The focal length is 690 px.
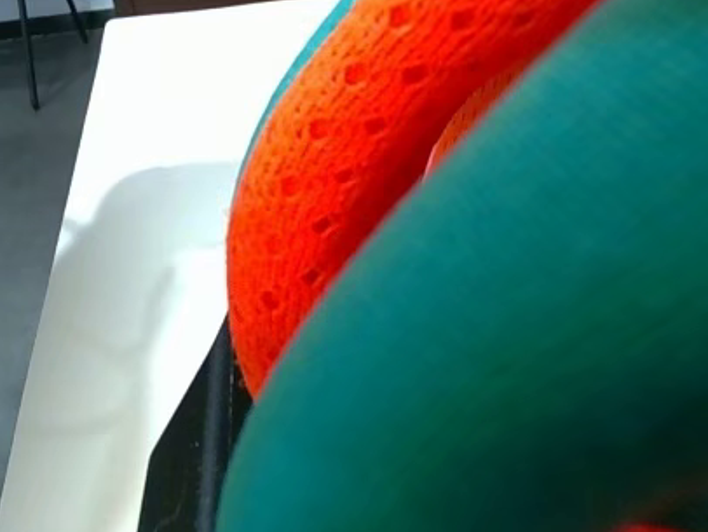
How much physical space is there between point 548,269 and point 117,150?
1.517ft

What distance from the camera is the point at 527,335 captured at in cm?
5.2

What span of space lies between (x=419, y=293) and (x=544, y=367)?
0.41 inches

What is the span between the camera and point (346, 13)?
5.6 cm

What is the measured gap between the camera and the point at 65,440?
11.85 inches

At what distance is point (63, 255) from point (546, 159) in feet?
1.252

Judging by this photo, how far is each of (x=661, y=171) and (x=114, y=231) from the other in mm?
392

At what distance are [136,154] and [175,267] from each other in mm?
125

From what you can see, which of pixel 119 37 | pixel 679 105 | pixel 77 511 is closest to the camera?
pixel 679 105

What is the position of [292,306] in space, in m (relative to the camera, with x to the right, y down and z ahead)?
(-0.006, 0.004, 0.062)

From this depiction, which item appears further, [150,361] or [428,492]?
[150,361]

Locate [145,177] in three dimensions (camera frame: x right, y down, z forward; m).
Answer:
(-0.140, -0.060, 0.447)

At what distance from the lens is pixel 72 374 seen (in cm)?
32.7

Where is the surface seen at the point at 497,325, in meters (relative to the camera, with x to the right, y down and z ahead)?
(0.010, 0.004, 0.052)

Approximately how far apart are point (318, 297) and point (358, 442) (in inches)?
0.52

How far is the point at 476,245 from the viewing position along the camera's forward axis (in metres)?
0.052

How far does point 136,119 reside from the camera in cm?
49.9

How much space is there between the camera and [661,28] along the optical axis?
50 mm

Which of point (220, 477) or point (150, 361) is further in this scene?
point (150, 361)

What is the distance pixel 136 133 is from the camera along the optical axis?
0.485 meters

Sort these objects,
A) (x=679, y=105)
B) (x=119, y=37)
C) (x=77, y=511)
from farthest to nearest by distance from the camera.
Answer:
(x=119, y=37) → (x=77, y=511) → (x=679, y=105)

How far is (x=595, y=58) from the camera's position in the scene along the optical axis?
5.1 cm

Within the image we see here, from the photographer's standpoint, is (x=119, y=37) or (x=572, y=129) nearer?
(x=572, y=129)
